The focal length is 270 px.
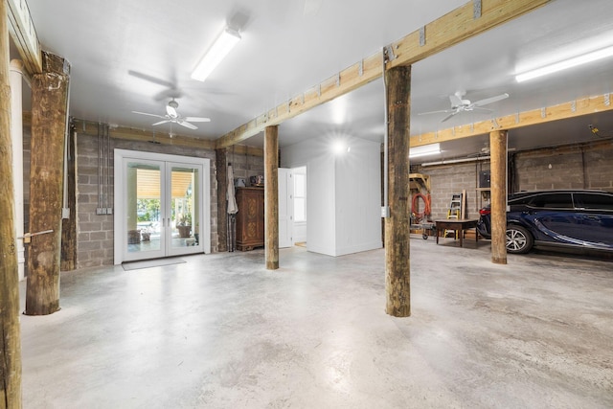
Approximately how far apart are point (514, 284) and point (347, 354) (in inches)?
128

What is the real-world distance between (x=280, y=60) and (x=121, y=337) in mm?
3177

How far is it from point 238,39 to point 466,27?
1.94 meters

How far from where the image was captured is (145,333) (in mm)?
2494

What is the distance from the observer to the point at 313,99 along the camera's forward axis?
12.3ft

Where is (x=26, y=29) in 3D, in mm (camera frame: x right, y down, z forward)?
(-2332, -1459, 2264)

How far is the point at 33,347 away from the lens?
89.0 inches

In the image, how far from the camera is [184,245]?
635 centimetres

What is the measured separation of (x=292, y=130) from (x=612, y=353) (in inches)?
213

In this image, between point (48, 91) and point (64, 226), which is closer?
point (48, 91)

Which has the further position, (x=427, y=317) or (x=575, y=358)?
(x=427, y=317)

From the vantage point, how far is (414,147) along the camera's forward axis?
7.14m

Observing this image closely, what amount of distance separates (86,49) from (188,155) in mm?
3625

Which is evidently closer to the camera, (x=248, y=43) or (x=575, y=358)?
(x=575, y=358)

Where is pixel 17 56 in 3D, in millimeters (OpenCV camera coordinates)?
(-3017, -1541, 2842)

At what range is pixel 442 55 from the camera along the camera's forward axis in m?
2.91

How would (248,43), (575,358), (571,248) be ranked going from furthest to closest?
(571,248), (248,43), (575,358)

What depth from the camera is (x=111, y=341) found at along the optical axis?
7.75 ft

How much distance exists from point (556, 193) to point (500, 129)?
2.00 meters

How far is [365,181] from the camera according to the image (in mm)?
6781

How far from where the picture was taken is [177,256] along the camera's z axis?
617 centimetres

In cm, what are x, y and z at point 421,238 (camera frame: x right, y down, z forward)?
(382, 111, 901)

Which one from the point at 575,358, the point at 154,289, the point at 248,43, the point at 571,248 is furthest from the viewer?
the point at 571,248
